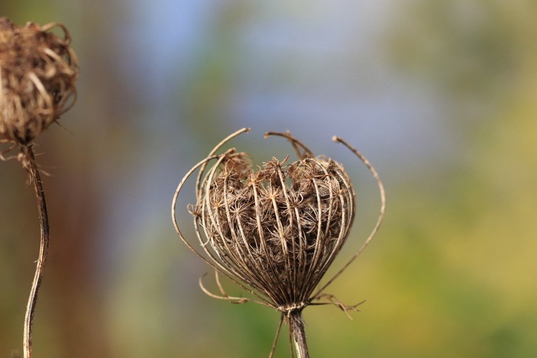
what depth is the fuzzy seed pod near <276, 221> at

13.3 cm

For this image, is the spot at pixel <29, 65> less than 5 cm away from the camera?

no

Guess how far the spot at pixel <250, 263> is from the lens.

13.6 cm

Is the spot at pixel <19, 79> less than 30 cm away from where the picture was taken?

yes

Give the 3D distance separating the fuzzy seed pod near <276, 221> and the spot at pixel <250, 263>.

1.1 cm

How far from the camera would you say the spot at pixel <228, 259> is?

14.0 cm

